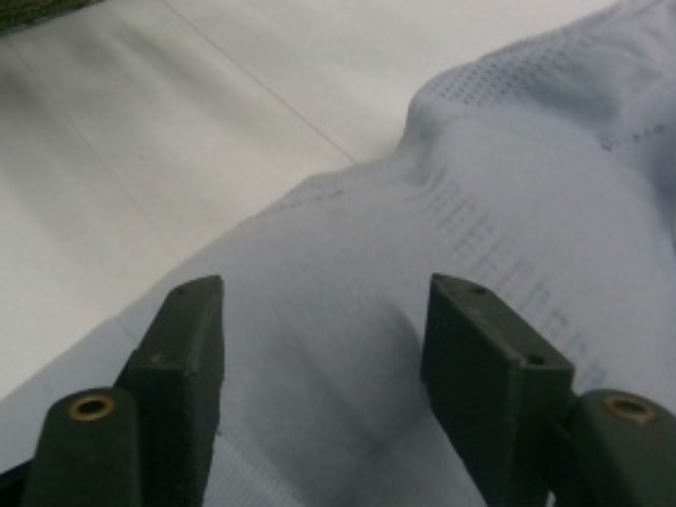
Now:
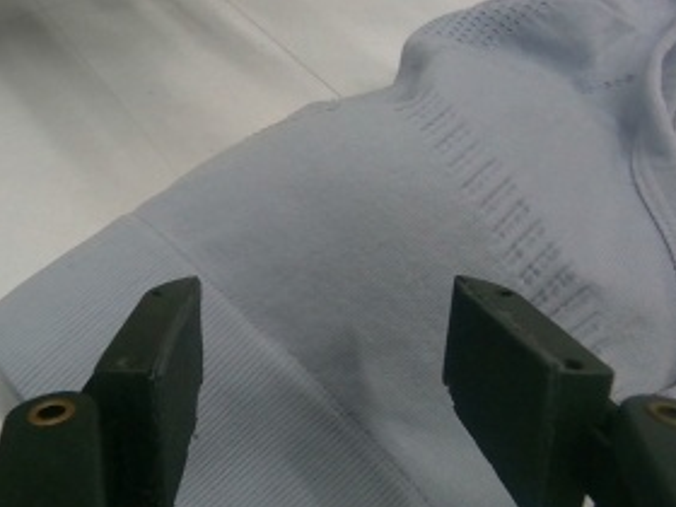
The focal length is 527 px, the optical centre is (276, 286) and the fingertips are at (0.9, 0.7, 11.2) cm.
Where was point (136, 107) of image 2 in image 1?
[126, 174]
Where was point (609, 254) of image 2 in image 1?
[658, 362]
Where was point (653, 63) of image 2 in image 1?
out of view
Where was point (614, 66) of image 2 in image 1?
[642, 117]
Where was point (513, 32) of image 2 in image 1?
[528, 85]
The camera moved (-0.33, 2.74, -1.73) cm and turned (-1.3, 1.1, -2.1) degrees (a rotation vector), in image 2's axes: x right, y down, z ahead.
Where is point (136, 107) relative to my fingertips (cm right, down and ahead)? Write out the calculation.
In image 1: (126, 174)
Lens distortion: small
Corrected for the turn = (126, 174) rotated by (1.3, -1.1, 2.1) degrees = (119, 155)
Disparity in y = 155 - 107 = 48 px
Pixels from centre = 155 - 286 = -131 px
Depth = (focal length * move down - pixels from centre * move ahead) / disparity = (527 * 2.74 - (-131) * (-1.73)) / 48 = (1443.98 - 226.63) / 48 = 1217.35 / 48 = 25.4 cm
Right of the camera = (x - centre x) * depth / focal length = (136 - 276) * 25.4 / 527 = -6.7 cm
Down from the camera = (y - centre y) * depth / focal length = (107 - 286) * 25.4 / 527 = -8.6 cm
Offset = (right, down, depth) - fingertips = (-6.7, -8.6, 25.4) - (0.9, 0.7, 11.2) = (-7.6, -9.3, 14.2) cm
Would closing now pinch that exact spot? no
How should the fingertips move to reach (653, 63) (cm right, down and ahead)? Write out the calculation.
In image 1: out of view, so can't triangulate
Depth ~ 20.4 cm
Right of the camera ~ 14.8 cm
Down from the camera ~ -8.7 cm
Offset = (right, down, depth) - fingertips = (14.8, -8.7, 20.4) - (0.9, 0.7, 11.2) = (13.9, -9.4, 9.2) cm
Would closing now pinch that exact spot? no
